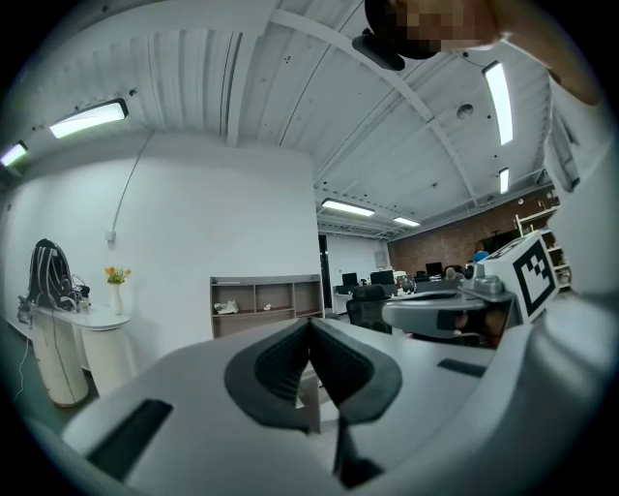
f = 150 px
Query: Measure how far pixel column 229, row 168 and pixel column 261, row 116 are from each other. Give it in m. Roughly is fine.
Result: It comes to 0.7 m.
Query: Estimate the true distance between pixel column 371, row 170 and pixel column 423, row 198. Give it in m. Roughly is fine.
Result: They're about 1.9 m apart.
Query: Pixel column 371, row 170 — depth (m)? Roughly is fine.
Result: The camera is 2.2 m from pixel column 371, row 170.
Query: Need depth of pixel column 423, row 198 from the camera. Give it in m. Roughly is fine.
Result: Close to 3.0 m.
Query: Estimate how far from the lens pixel column 229, row 168 is. Give it in m. Roughly is fine.
Result: Looks like 1.3 m.
